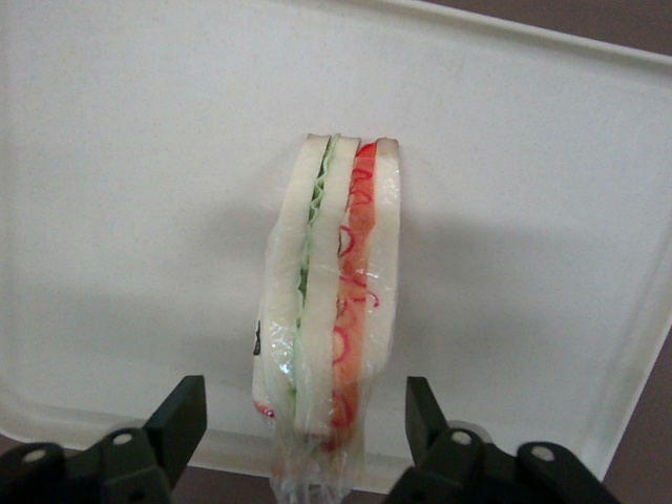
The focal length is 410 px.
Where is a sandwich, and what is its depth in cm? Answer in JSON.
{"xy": [331, 305], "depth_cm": 15.2}
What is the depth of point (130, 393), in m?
0.242
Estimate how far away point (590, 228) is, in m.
0.218
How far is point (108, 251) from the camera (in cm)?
21.9
